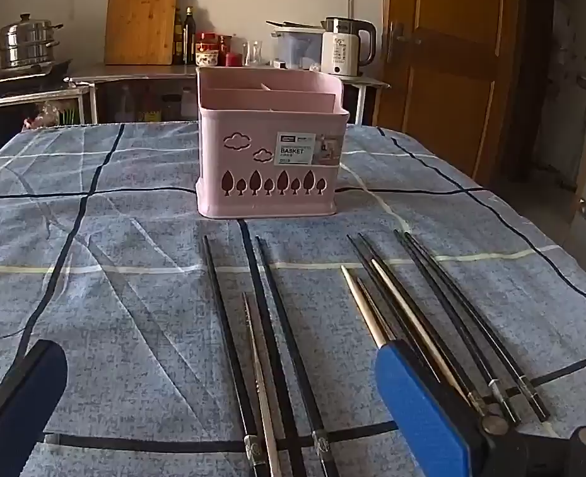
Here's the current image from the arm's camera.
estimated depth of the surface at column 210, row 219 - 37.2 cm
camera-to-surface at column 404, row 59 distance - 148.1 cm
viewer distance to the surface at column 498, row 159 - 190.2 cm
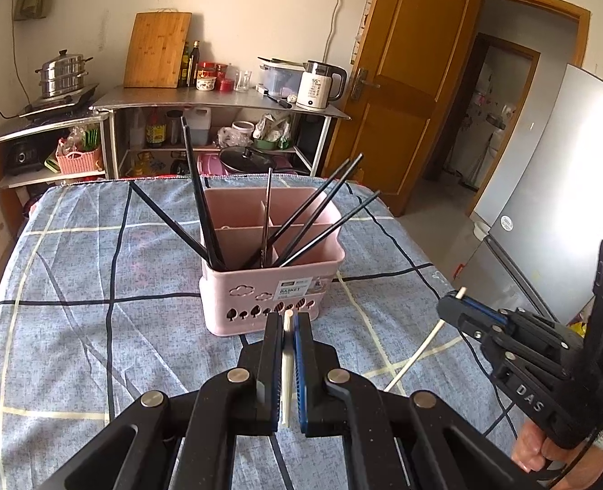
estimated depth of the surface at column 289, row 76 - 124.9 cm
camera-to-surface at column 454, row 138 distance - 287.0 cm
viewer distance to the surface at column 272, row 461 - 21.1 cm
